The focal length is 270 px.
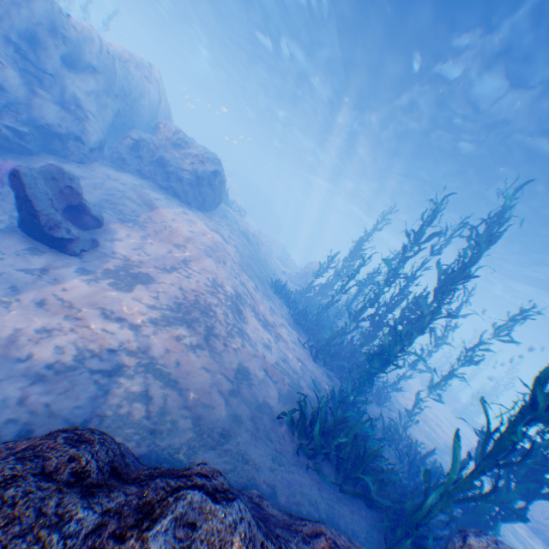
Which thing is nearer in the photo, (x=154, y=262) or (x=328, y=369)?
(x=154, y=262)

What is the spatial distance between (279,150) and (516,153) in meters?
36.6

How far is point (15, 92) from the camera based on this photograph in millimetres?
8898

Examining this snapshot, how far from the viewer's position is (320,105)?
22641 millimetres

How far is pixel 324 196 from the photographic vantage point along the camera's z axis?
164 ft

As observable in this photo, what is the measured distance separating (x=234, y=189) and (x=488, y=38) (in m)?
31.8

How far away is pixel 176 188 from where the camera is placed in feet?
41.3

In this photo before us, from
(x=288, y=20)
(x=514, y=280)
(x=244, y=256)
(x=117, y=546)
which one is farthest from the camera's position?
(x=514, y=280)

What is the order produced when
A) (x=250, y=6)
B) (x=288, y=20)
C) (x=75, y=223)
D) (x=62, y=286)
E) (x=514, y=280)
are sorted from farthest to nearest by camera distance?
(x=514, y=280) > (x=250, y=6) > (x=288, y=20) > (x=75, y=223) > (x=62, y=286)

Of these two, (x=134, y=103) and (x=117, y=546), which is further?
(x=134, y=103)

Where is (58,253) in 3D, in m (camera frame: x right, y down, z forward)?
(-5.13, -0.50, 6.53)

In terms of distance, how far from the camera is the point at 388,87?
15.4 meters

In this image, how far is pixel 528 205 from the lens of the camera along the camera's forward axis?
51.1 ft

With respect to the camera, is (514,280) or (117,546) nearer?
(117,546)

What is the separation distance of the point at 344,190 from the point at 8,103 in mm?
35566

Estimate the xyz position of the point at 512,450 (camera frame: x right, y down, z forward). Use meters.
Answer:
(3.43, 2.54, 3.96)

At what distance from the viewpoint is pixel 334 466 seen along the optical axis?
5.25 meters

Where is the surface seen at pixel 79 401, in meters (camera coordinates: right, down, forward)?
(-2.77, 1.81, 3.90)

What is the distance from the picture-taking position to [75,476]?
75.9 inches

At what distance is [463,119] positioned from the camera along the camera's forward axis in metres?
13.7

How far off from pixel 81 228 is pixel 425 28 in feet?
48.6

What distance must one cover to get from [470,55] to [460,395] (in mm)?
68121

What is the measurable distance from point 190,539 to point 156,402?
2.89m
